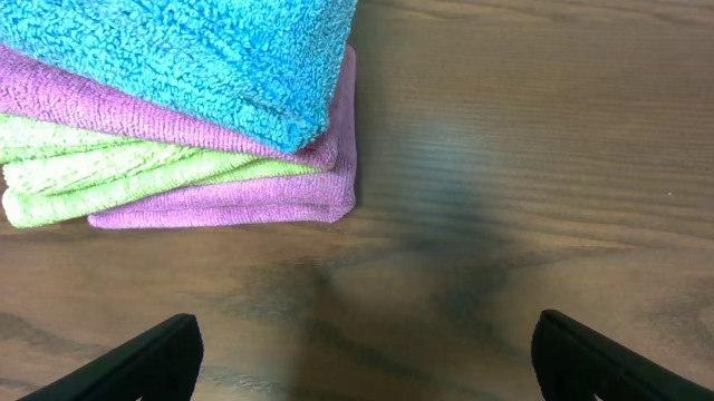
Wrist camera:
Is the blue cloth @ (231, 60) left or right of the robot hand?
left
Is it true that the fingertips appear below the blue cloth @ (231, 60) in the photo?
yes
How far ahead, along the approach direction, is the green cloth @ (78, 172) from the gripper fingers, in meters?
0.080 meters
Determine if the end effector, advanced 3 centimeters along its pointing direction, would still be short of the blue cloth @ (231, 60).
yes
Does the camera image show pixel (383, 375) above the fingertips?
no
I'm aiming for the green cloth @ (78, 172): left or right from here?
left
